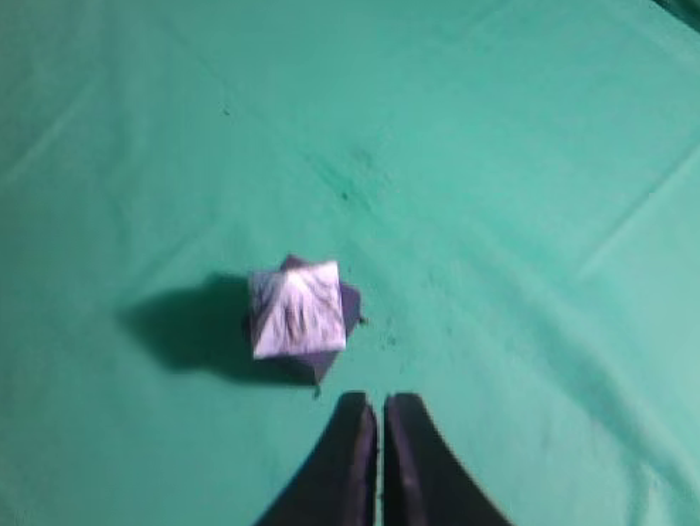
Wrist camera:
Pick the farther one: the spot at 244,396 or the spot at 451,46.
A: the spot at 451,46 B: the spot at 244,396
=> A
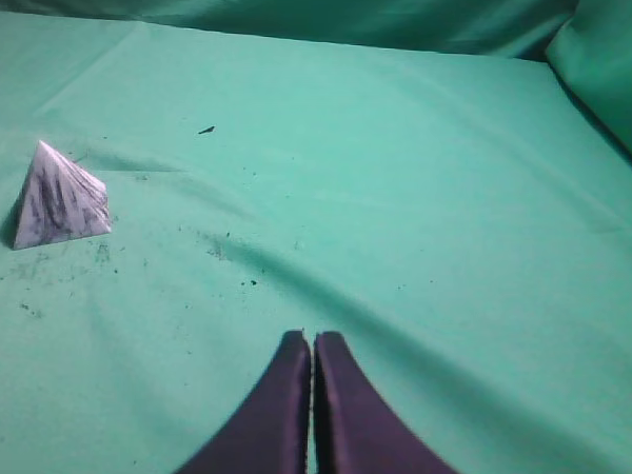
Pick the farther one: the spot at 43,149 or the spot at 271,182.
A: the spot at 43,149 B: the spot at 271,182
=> B
